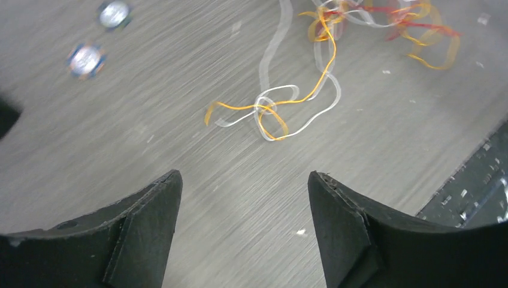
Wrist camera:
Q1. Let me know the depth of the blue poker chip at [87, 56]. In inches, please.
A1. 12.6 inches

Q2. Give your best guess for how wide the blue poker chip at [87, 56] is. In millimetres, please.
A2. 48 millimetres

